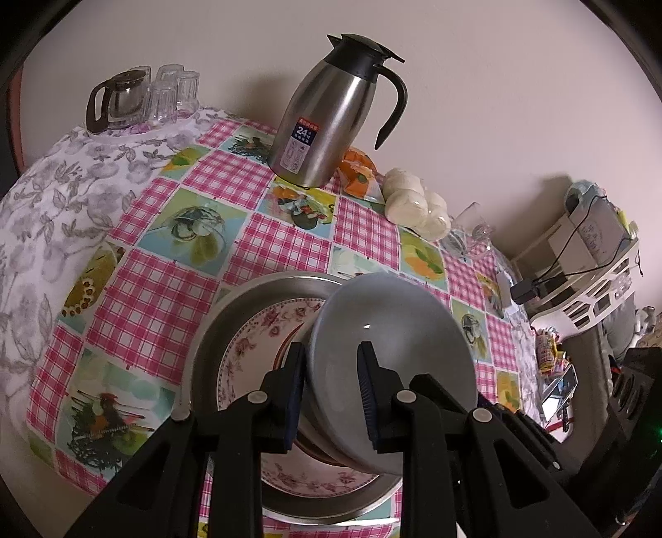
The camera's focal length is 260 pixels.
Ranking point (468, 151) and point (191, 371) by distance from the camera, which comes out farther?
=> point (468, 151)
If I'm looking through this camera, how far away is point (382, 351), in millimeters? Just the number.
=> 154
In terms of distance from the camera, does point (171, 257) exceed point (441, 246)? Reply YES or NO.
=> NO
distance from point (171, 257) to point (452, 304), in millimeters? Just the number.
=> 453
What depth would a depth sensor at the camera report for point (495, 140), in millimeters? Just the number.
=> 461
How far does point (452, 304) lie from the point of view of this shot, in millimeters? Just the number.
=> 432
